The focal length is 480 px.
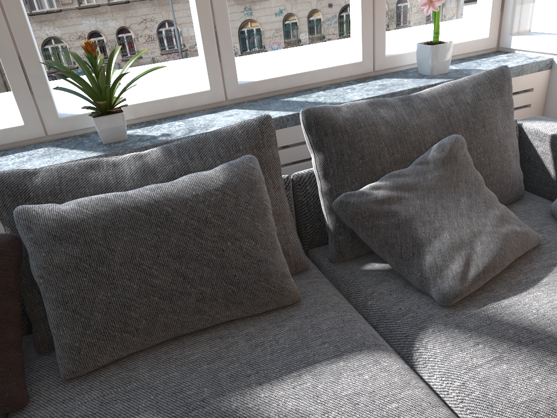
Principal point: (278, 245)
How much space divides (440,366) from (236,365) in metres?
0.49

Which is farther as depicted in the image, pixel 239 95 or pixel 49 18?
pixel 49 18

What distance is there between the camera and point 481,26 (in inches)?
1055

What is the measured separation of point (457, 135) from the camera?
1542mm

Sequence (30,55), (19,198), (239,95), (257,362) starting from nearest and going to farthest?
(257,362) → (19,198) → (30,55) → (239,95)

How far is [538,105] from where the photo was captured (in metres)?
2.17

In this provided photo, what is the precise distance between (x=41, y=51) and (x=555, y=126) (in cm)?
5683

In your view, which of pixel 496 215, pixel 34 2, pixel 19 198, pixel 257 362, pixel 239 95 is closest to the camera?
pixel 257 362

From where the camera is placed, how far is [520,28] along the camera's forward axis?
25.5 meters

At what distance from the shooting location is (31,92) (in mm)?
1690

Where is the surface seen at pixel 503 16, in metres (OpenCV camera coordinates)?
(1.06, -1.07, 2.25)

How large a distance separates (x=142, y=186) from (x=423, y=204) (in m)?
0.81

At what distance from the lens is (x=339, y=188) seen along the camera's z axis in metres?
1.52

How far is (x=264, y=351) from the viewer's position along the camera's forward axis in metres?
1.21

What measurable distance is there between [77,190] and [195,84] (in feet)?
156

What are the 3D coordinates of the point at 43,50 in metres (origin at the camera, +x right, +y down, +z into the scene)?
(-23.91, -19.78, 49.00)

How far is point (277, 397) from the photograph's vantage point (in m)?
1.08

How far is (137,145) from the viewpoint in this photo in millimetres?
1603

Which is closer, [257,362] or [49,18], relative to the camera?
[257,362]

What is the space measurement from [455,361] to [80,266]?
0.93 metres

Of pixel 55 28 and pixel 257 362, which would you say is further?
pixel 55 28

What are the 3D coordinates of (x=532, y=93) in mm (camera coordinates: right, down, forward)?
(1125, -669, 2128)

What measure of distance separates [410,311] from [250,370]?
1.53 feet
